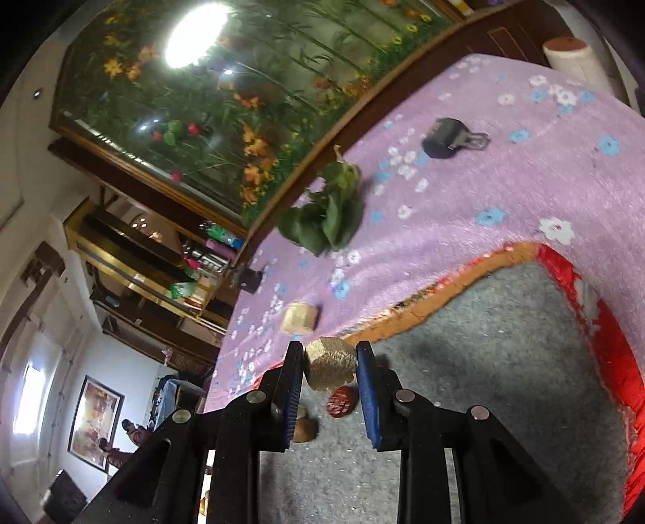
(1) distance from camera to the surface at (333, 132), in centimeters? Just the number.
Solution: 103.4
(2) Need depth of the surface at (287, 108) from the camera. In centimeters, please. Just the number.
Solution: 101.1
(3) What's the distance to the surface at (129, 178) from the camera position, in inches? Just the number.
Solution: 51.6
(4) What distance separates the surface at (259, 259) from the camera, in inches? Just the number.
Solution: 29.1
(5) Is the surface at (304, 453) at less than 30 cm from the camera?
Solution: yes
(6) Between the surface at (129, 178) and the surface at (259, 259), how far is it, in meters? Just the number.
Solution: 1.581
